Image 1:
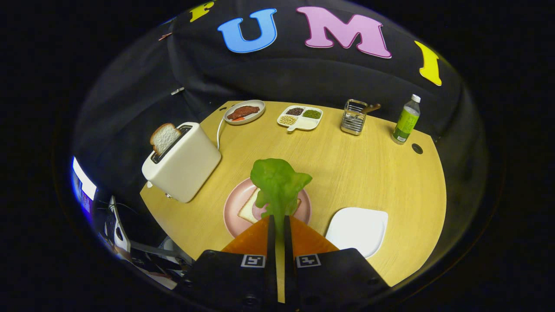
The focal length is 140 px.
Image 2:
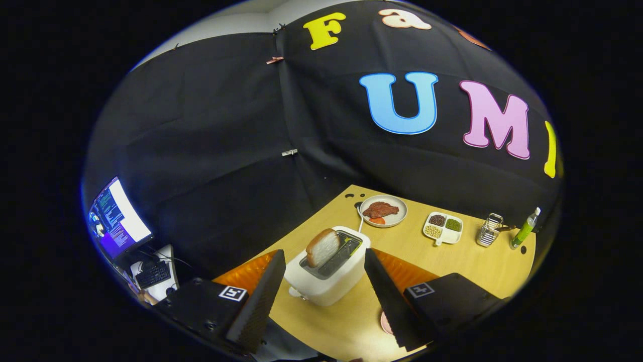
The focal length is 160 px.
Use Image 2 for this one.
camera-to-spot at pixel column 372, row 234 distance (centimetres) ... 56.9
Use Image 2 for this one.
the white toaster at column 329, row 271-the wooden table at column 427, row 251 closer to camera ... white toaster
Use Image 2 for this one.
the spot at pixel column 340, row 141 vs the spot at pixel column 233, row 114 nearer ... spot at pixel column 233, row 114
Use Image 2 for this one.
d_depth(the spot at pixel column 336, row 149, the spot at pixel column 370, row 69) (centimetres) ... 39.1
